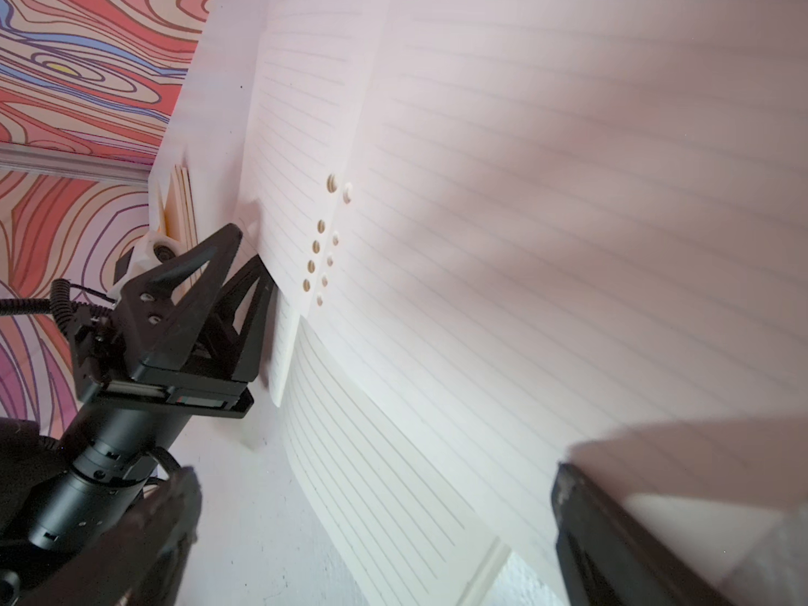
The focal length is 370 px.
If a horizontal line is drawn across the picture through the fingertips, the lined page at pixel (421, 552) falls below it.
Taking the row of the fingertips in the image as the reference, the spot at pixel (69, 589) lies below it.
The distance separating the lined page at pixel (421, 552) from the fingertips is 6.6 cm.
